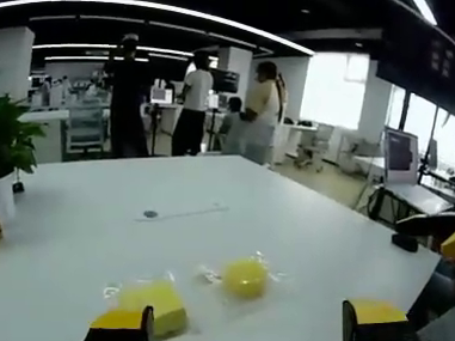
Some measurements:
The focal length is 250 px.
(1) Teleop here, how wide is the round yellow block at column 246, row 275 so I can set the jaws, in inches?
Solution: 3.1 in
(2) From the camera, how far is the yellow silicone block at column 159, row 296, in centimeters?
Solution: 34.5 cm
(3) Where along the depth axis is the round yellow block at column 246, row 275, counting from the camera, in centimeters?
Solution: 43.8 cm
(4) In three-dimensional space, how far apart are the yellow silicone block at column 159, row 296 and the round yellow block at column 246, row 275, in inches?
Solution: 6.4 in
